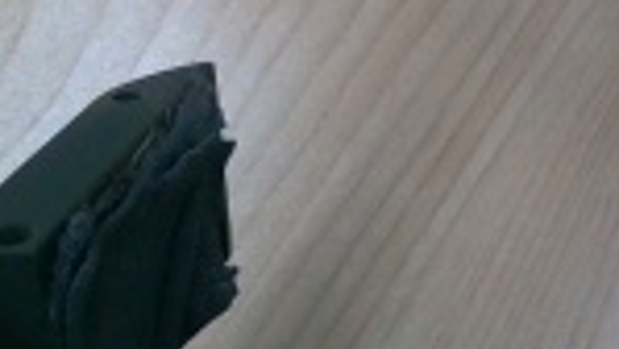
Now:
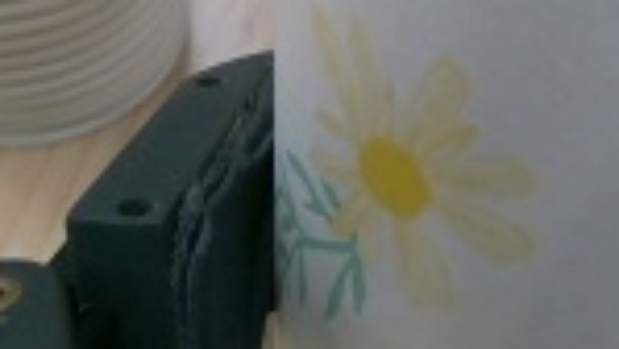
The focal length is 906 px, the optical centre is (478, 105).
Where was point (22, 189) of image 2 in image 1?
out of view
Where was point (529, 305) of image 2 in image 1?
out of view
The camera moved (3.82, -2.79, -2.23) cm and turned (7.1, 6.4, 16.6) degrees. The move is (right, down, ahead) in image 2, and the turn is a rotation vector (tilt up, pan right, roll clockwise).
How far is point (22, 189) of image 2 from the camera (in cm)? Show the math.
Match in image 1: out of view, so can't triangulate
Estimated depth ≈ 19.4 cm
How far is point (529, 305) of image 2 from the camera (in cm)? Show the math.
Match in image 1: out of view, so can't triangulate
Estimated depth ≈ 5.7 cm
